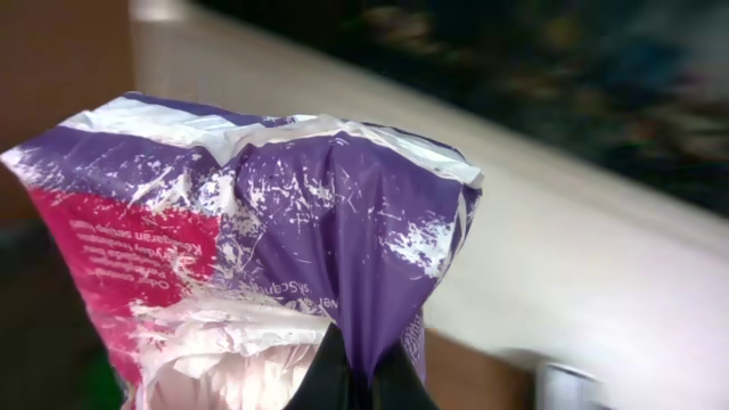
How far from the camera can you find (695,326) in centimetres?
55.4

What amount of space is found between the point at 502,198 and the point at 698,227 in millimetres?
246

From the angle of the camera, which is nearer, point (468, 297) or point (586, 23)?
point (586, 23)

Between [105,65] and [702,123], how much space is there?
80.6 cm

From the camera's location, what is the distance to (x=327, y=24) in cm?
52.5

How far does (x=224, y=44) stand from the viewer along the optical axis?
0.55m

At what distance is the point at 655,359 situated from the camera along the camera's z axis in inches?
23.90

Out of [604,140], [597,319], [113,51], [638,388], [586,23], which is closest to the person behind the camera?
[586,23]

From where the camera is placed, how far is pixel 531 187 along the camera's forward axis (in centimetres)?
51.9

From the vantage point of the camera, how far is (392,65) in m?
0.52

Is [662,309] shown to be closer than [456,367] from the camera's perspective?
Yes

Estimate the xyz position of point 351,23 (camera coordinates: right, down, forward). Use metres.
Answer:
(-0.022, -0.255, 0.514)

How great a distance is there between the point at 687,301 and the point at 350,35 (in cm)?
62.4

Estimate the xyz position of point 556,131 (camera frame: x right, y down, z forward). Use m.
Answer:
(0.253, -0.100, 0.491)

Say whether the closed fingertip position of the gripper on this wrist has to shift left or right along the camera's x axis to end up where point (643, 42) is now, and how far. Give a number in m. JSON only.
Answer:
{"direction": "right", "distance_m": 0.322}

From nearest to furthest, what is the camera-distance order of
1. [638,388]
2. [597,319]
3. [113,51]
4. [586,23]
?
[586,23], [113,51], [597,319], [638,388]

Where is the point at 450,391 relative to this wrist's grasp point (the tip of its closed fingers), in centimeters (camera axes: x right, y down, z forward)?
(14.3, 27.9, 52.8)

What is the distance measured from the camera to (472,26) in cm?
47.1

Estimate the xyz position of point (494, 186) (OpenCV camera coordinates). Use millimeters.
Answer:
(185, -29, 534)

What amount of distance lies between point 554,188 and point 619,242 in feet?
0.41

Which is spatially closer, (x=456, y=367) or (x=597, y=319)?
(x=597, y=319)

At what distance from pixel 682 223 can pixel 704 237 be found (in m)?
0.03

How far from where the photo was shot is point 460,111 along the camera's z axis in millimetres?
509

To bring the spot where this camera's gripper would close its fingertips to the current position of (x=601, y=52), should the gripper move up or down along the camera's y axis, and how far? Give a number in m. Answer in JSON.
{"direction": "up", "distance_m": 0.219}

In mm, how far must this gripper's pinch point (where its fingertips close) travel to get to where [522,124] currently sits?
480

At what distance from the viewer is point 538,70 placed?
0.47 m

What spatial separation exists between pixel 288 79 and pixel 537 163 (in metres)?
0.37
